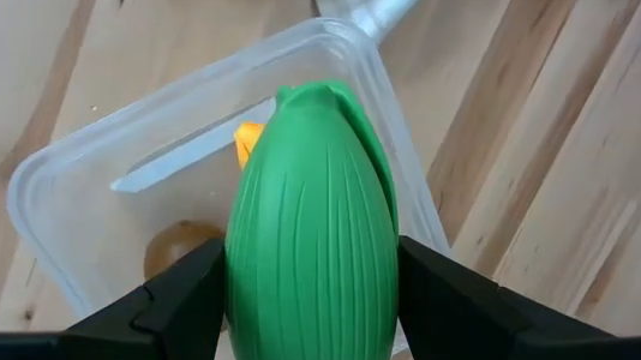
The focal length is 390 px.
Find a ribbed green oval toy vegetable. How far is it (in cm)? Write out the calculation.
Location: (313, 220)
Endpoints: (226, 242), (395, 242)
Apparent span = 395 - 226 = 169 px
Real span ≈ 4.1 cm
Depth = focal length × real span / apparent span = 390 × 4.1 / 169 = 9.5 cm
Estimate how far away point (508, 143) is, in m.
0.269
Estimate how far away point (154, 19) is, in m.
0.213
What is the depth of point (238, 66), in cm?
22.6
